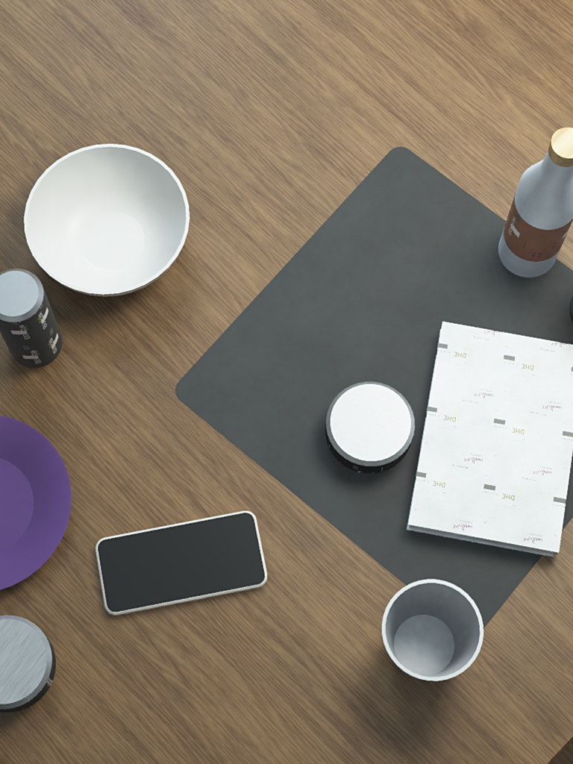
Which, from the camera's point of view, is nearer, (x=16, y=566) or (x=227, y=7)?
(x=16, y=566)

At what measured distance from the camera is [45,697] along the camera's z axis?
4.584 ft

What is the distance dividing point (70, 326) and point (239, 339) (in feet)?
0.557

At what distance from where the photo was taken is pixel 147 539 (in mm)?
1438

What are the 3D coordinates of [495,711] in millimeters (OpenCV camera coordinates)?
(193, 303, 1395)

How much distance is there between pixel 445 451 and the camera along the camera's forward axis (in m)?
1.452

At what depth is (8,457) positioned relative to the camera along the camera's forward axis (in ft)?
4.810

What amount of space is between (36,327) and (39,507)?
17.6 centimetres

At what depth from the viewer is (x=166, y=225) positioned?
60.44 inches

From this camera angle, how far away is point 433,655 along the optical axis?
1.407 m

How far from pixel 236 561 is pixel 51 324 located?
285 millimetres

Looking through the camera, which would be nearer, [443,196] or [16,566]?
[16,566]

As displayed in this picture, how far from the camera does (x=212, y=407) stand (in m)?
1.489

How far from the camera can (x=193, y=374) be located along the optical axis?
1500mm

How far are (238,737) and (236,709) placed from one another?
0.026 meters

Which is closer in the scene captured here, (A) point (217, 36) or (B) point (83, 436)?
(B) point (83, 436)

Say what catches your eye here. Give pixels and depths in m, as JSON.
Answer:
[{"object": "bowl", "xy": [107, 219], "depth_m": 1.551}, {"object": "cup", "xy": [432, 630], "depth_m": 1.415}]

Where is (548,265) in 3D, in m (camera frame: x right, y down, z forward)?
(0.264, -0.117, 1.522)
